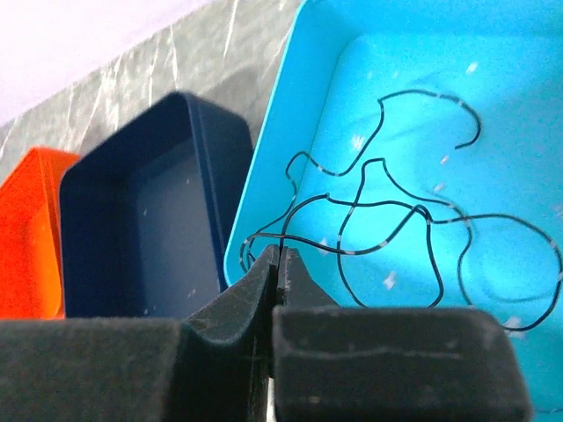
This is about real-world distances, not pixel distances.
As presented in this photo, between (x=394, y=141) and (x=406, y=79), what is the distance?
0.039 metres

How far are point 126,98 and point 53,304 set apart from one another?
25.3 centimetres

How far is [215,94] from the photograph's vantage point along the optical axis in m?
0.335

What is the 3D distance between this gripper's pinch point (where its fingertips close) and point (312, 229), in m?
0.112

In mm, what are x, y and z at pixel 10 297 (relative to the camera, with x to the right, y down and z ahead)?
(-322, 103, 466)

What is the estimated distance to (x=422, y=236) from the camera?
0.710 ft

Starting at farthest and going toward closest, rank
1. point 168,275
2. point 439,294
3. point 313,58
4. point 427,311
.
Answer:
point 168,275
point 313,58
point 439,294
point 427,311

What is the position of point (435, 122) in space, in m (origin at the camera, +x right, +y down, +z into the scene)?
(0.090, -0.052, 0.219)

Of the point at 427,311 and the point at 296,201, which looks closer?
the point at 427,311

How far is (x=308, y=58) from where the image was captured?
9.17 inches

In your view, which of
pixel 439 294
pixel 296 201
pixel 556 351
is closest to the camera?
pixel 556 351

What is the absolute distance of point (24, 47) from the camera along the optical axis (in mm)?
424

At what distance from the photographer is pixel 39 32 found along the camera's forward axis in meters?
0.400

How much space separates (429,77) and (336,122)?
2.54 inches

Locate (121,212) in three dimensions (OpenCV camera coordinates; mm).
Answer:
(-158, 1, 386)

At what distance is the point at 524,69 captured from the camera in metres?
0.194

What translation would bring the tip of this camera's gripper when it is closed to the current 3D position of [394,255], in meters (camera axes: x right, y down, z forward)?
(0.067, 0.009, 0.076)

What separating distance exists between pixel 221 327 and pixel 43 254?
1.627 ft

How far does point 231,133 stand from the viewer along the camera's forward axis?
285 millimetres

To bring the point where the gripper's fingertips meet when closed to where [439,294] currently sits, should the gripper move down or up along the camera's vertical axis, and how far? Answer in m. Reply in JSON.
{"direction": "down", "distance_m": 0.029}

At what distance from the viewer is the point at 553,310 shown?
176 millimetres

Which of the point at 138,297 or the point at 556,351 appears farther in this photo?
the point at 138,297

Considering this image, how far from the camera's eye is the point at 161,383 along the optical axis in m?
0.031

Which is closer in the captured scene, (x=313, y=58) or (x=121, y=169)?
(x=313, y=58)

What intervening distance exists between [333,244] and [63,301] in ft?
0.778

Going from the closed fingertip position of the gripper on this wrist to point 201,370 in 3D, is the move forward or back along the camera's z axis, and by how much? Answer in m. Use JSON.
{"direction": "back", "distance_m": 0.108}
